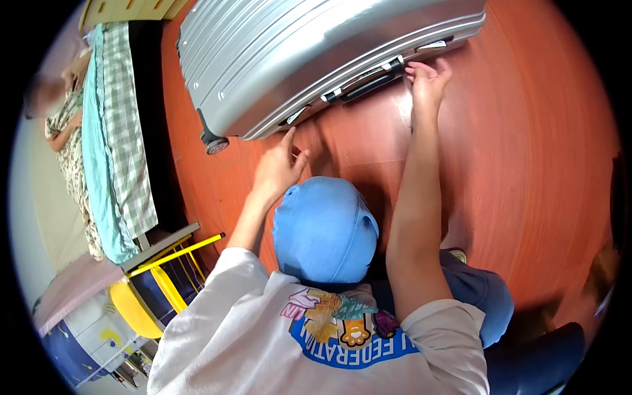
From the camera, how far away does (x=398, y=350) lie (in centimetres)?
16.7

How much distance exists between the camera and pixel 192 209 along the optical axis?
3.556ft

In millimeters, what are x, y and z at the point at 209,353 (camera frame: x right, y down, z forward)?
(-92, 128, 119)

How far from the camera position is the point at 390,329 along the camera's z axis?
0.661 ft

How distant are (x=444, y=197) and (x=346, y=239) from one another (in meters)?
0.38

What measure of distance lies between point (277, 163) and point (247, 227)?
0.11m

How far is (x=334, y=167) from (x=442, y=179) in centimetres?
30.0

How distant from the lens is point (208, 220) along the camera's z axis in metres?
1.02

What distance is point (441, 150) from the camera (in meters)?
0.42

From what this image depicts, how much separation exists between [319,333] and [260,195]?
8.46 inches

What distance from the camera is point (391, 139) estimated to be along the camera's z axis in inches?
18.50

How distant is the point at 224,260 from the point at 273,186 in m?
0.15

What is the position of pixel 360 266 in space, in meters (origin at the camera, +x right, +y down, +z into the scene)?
(0.063, 0.095, 0.289)

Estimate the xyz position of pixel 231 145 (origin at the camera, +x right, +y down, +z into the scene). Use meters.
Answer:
(-0.344, -0.230, 0.731)

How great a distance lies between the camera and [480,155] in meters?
0.39

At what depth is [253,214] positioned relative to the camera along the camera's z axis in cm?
30.5

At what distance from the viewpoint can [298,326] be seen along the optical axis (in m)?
0.19

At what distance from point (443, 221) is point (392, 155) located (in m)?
0.23
